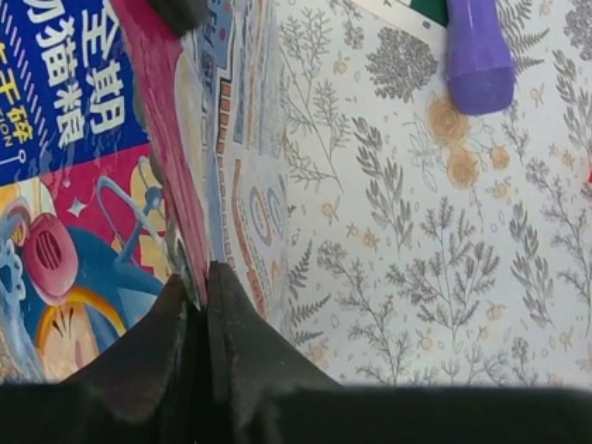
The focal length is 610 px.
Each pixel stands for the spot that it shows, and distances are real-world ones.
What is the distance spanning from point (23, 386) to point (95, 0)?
0.169 m

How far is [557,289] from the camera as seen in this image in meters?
0.552

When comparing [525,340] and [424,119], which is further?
[525,340]

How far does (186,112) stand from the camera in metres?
0.136

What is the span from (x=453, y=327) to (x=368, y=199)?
0.127 meters

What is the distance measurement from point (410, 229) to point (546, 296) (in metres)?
0.144

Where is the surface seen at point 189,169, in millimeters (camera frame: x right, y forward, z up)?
(-24, 133, 12)

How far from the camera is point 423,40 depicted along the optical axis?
493 mm

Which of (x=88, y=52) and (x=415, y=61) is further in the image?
(x=415, y=61)

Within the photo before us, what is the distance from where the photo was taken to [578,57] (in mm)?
559

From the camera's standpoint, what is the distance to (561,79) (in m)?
0.551

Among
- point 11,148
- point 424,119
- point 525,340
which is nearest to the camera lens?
point 11,148

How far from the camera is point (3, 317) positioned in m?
0.224

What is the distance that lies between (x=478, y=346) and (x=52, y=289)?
1.311 ft

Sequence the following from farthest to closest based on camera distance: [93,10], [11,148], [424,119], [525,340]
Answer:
1. [525,340]
2. [424,119]
3. [11,148]
4. [93,10]

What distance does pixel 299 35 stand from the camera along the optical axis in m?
0.451

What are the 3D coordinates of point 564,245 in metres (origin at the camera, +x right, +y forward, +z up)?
(0.225, 0.554, -0.020)

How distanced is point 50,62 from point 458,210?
15.11 inches

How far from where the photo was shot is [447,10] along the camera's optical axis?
0.492 metres

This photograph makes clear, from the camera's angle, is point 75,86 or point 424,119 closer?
point 75,86

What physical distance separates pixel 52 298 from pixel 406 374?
1.143 feet

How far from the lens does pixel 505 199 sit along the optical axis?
1.733 ft

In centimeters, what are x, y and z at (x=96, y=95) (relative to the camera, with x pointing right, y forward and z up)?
(-6.1, 17.8, 3.9)
